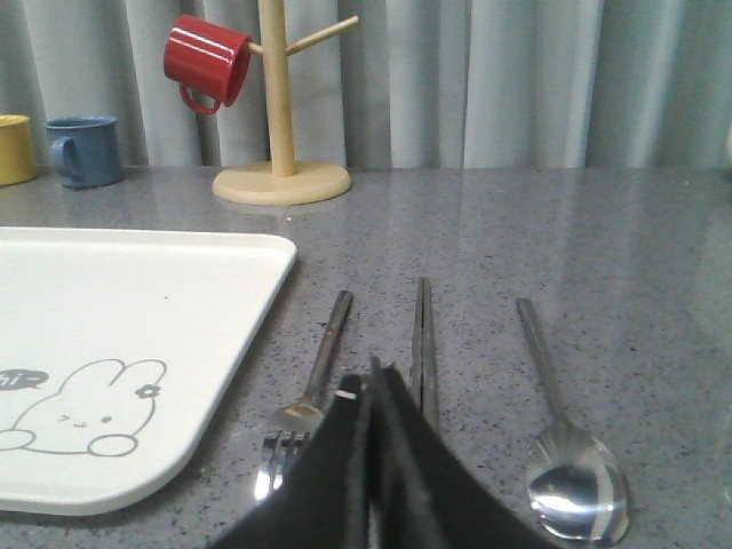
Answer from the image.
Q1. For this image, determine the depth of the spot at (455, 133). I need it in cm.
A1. 68.3 cm

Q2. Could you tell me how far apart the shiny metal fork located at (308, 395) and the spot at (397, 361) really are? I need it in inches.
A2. 2.1 in

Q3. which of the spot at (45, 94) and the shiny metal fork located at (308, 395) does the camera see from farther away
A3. the spot at (45, 94)

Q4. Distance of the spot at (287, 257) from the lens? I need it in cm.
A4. 42.3 cm

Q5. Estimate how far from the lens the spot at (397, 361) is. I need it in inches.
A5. 11.8 in

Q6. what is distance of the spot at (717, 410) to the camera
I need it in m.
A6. 0.261 m

